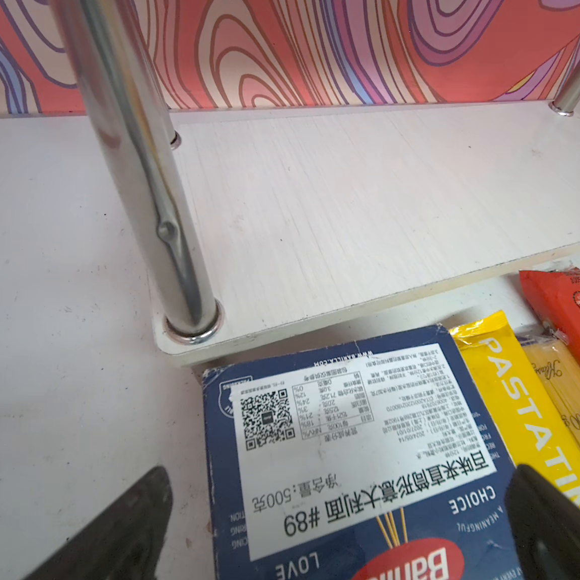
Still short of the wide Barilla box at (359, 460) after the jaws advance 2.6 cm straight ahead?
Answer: yes
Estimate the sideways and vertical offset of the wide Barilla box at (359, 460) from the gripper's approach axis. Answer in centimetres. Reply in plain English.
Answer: To center the wide Barilla box at (359, 460) on the tool axis, the gripper moves 1 cm right and 4 cm down.
